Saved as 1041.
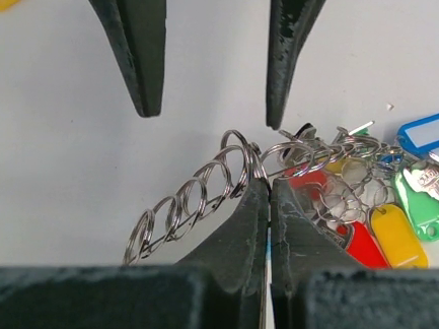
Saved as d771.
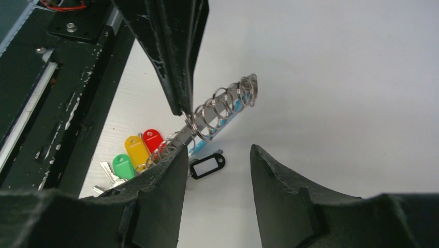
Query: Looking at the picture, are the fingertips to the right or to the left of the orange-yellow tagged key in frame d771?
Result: Right
